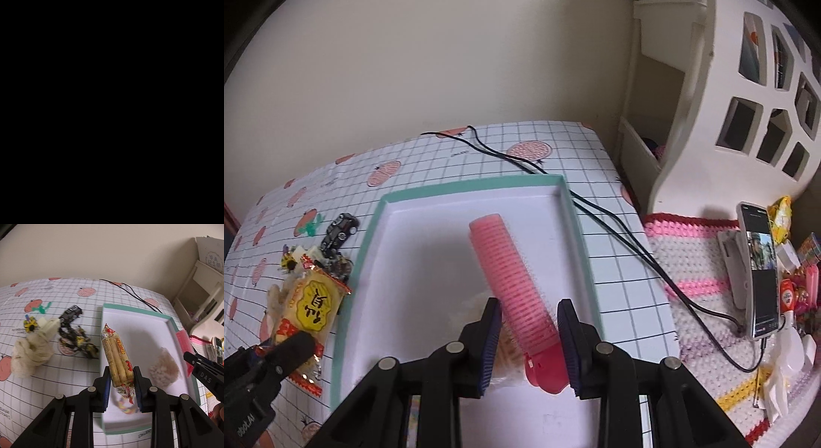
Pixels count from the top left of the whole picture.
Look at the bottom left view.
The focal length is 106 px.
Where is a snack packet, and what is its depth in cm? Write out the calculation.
Position in the image: (117, 356)
Opposite edges: (108, 363), (128, 358)
Size in pixels = sqrt((128 - 108)^2 + (363 - 358)^2) = 21 px
True size: about 2.4 cm
Depth = focal length * true size / size in pixels = 106 * 2.4 / 21 = 12.1 cm
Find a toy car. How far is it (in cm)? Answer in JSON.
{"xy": [70, 314], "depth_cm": 22.6}
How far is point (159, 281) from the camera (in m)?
0.464
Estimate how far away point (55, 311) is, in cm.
25.3
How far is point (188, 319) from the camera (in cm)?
41.7
